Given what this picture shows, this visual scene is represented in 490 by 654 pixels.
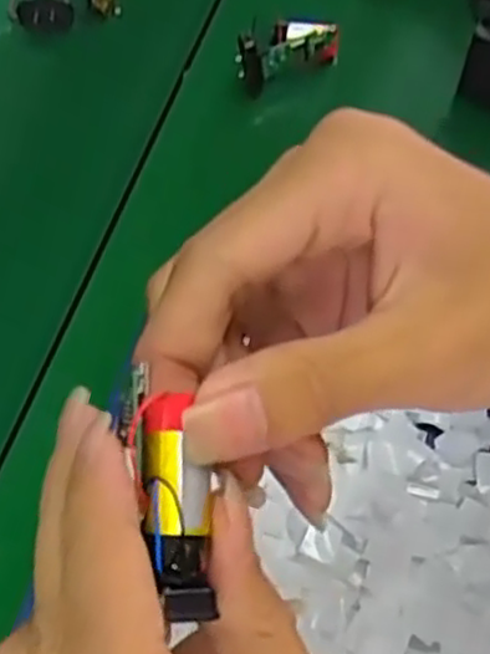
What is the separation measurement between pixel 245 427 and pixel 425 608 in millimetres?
225

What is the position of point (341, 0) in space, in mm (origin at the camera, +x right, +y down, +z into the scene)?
(56, -191, 513)

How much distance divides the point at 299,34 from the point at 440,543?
29.1cm

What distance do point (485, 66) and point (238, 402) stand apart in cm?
35.2

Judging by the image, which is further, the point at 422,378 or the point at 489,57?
the point at 489,57

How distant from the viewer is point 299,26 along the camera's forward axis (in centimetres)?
48.4

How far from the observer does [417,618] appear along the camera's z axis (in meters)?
0.350

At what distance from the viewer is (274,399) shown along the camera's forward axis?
0.168m

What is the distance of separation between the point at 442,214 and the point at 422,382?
37mm

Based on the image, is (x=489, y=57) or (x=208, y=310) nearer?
(x=208, y=310)

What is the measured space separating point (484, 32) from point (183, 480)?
36.1 centimetres

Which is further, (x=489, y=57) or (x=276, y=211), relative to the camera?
(x=489, y=57)

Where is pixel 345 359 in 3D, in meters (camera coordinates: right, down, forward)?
(0.021, 0.007, 0.175)

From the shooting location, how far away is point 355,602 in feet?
1.147

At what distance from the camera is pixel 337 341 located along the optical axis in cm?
17.8

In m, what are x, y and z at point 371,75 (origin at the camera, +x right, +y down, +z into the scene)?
(0.076, -0.151, 0.526)

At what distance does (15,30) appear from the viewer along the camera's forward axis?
0.516 metres

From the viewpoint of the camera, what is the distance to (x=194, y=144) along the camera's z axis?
0.517 metres

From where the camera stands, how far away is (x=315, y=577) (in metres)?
0.351

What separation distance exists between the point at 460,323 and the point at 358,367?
0.025m

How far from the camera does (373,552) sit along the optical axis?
35.9 cm
